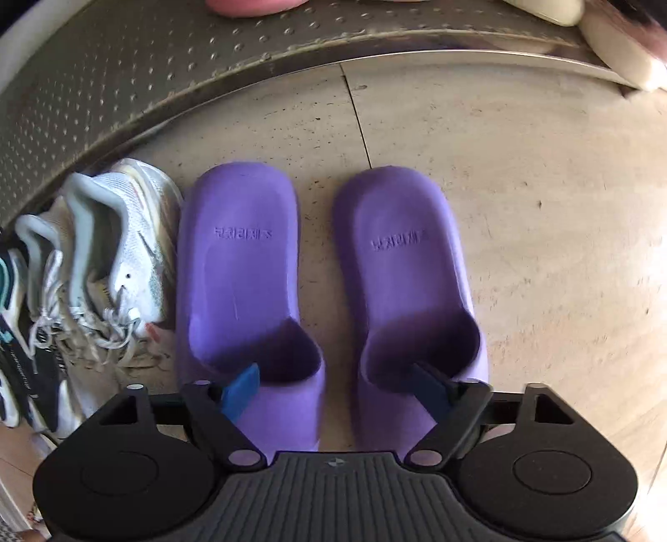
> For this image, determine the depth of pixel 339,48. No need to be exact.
about 18 cm
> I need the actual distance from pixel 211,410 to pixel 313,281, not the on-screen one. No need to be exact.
about 14 cm
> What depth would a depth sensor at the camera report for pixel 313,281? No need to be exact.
about 21 cm
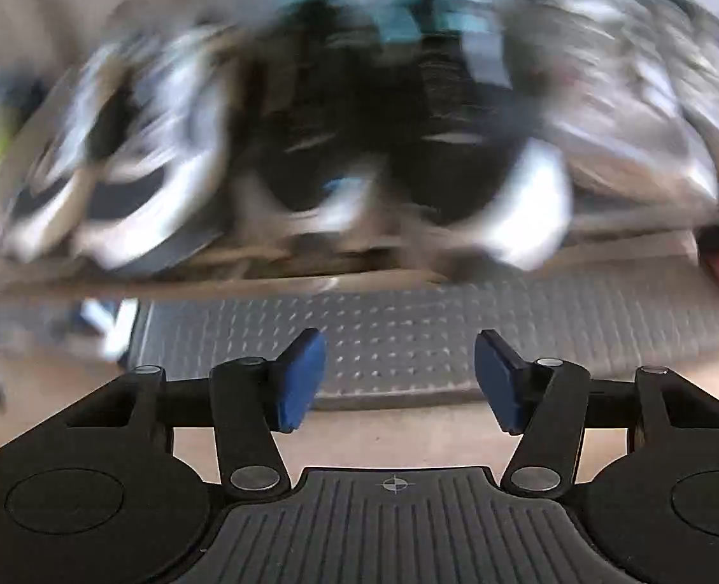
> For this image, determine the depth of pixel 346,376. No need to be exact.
about 53 cm
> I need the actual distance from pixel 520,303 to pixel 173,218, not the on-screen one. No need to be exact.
about 42 cm
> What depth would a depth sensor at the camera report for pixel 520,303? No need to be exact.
about 55 cm
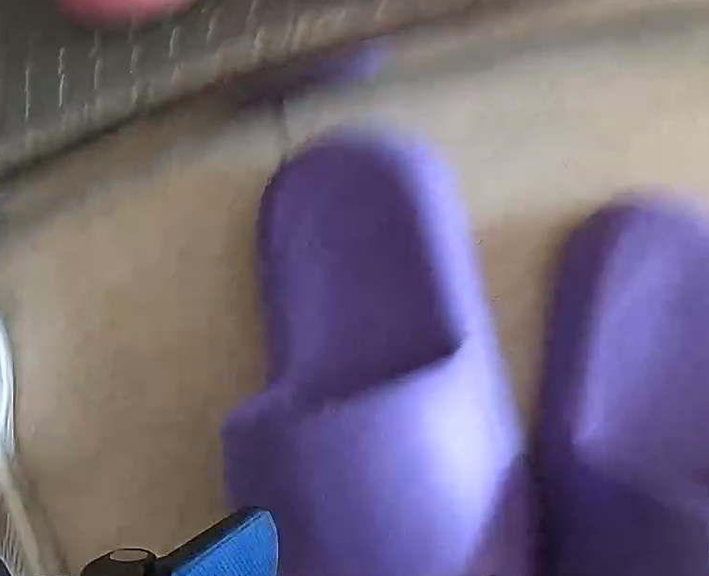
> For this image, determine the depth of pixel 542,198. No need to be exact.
about 33 cm
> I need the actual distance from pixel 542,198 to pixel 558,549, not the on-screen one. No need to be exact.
about 17 cm
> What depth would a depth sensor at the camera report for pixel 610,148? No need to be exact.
about 34 cm
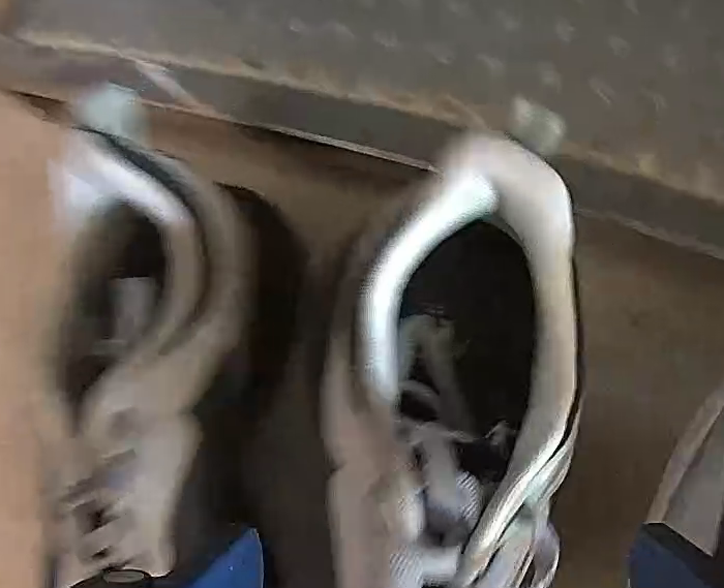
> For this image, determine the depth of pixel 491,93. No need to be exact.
about 25 cm
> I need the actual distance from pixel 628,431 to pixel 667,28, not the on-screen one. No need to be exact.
about 14 cm
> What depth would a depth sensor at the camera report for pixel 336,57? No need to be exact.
about 27 cm
